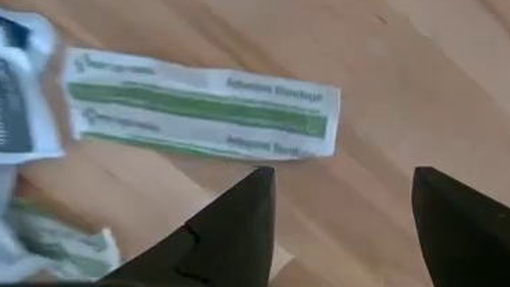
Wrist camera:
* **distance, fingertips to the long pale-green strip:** 0.058 m
